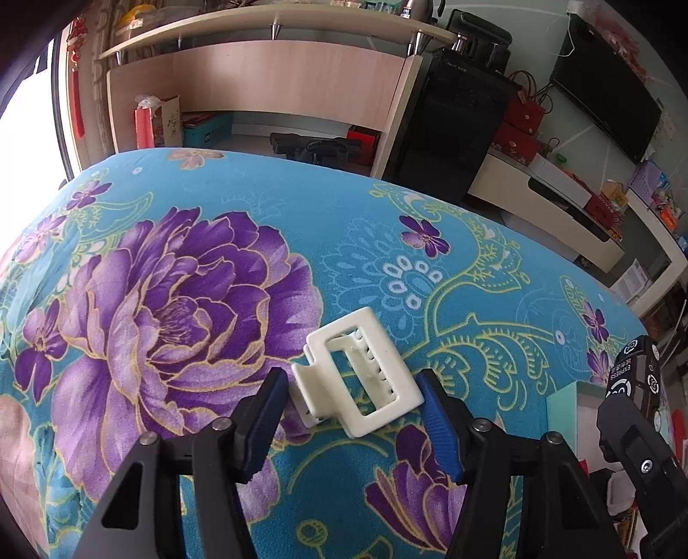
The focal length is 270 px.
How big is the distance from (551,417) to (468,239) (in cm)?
16.8

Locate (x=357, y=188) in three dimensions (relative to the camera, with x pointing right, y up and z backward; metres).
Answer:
(0.008, 0.107, -0.230)

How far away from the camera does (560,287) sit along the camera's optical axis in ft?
0.737

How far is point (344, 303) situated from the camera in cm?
15.7

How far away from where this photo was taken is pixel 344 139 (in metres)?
1.056

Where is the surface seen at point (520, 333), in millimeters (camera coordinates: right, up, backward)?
(134, -23, -174)

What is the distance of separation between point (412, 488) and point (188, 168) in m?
0.327

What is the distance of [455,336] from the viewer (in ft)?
0.524

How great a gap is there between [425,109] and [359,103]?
326 mm

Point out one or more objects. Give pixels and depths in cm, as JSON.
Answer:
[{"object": "floral counter", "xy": [215, 194], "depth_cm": 19.5}, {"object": "white hair clip", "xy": [361, 374], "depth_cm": 12.1}]

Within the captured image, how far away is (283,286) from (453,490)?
152 mm

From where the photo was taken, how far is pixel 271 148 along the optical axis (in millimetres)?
1155

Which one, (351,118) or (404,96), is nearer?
(404,96)

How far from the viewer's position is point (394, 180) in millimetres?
1083

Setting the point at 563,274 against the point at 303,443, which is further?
the point at 563,274

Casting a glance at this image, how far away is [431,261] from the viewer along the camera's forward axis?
0.192 metres

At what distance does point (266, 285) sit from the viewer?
6.03 inches

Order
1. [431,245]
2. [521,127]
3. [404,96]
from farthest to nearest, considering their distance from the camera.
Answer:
[521,127] > [404,96] > [431,245]
